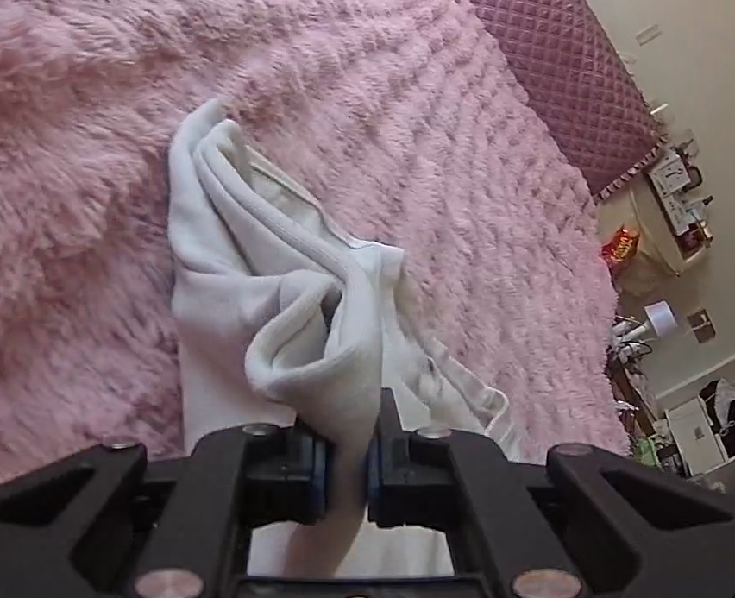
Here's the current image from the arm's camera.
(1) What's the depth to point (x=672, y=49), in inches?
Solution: Somewhere near 81.5 in.
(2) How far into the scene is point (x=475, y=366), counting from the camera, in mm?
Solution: The depth is 531 mm.
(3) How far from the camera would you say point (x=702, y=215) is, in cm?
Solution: About 223.1 cm.
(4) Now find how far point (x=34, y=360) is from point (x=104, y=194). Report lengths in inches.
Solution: I'd say 3.2 in.
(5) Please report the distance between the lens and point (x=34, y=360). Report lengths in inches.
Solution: 6.6 in from the camera.
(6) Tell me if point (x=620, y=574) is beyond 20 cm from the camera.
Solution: No
